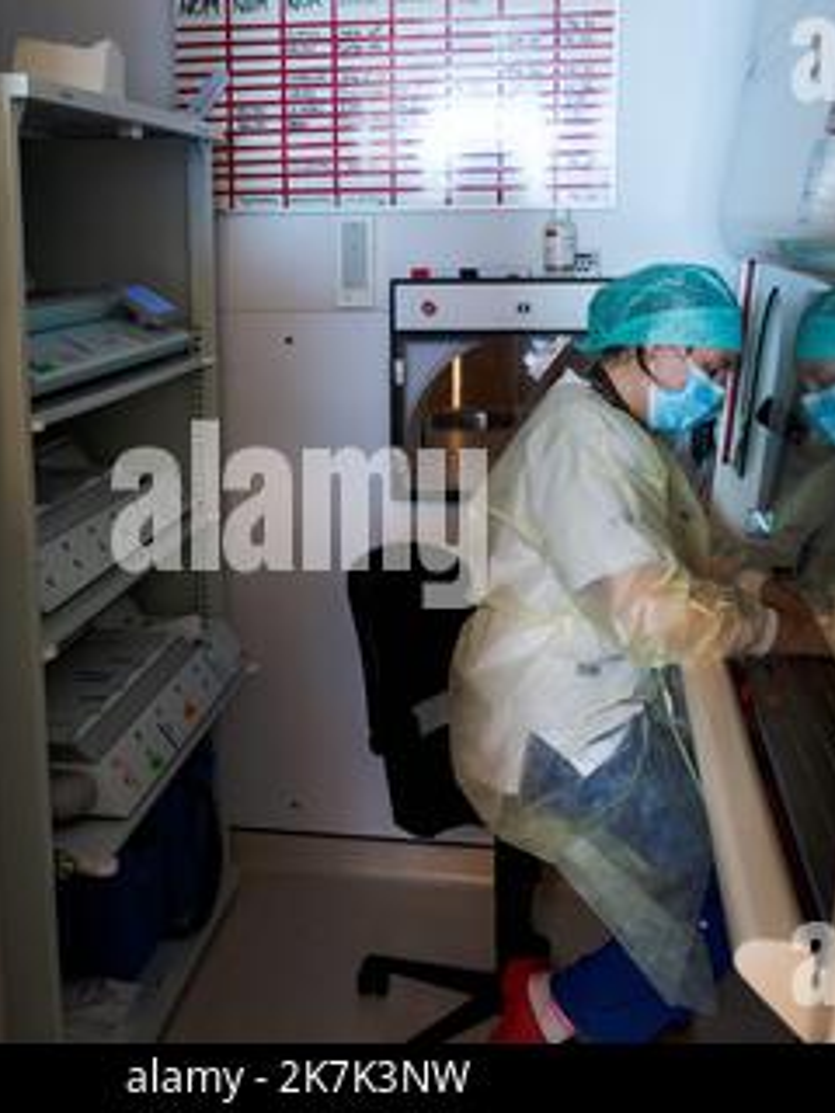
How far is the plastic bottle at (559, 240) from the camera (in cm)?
279.9
